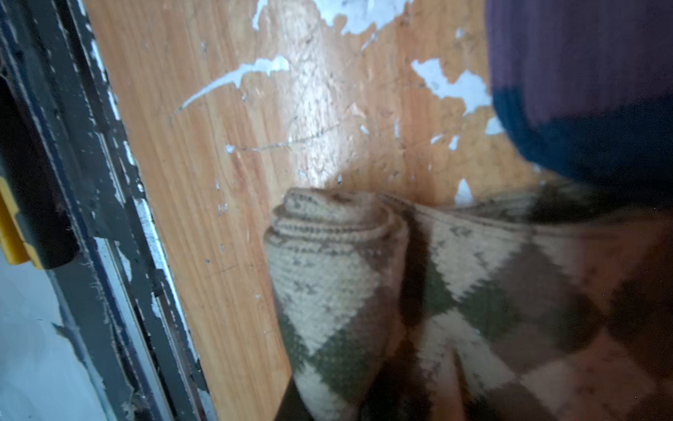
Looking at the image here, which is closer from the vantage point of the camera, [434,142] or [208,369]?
[434,142]

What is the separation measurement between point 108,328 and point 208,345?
91 mm

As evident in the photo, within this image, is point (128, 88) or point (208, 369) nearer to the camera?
point (128, 88)

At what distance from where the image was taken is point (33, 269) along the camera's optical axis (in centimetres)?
18.8

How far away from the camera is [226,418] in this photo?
150 mm

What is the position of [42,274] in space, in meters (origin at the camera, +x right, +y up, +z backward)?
(-0.214, -0.044, -0.185)

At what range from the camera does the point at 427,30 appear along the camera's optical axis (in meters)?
0.067

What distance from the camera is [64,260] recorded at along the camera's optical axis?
151 mm

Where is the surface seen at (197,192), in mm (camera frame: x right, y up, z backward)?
(-60, 7, -110)

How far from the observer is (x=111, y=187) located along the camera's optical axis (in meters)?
0.136

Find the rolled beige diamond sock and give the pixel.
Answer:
[334,279]

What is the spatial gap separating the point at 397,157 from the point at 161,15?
0.101m

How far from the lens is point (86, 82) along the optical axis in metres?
0.122

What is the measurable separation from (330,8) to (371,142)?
3.8 cm

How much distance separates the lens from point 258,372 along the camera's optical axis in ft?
0.421

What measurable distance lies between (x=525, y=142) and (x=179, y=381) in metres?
0.214

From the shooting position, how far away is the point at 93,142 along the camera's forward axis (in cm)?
13.2

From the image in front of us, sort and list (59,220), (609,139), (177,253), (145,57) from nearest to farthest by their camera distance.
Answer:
(609,139)
(145,57)
(177,253)
(59,220)
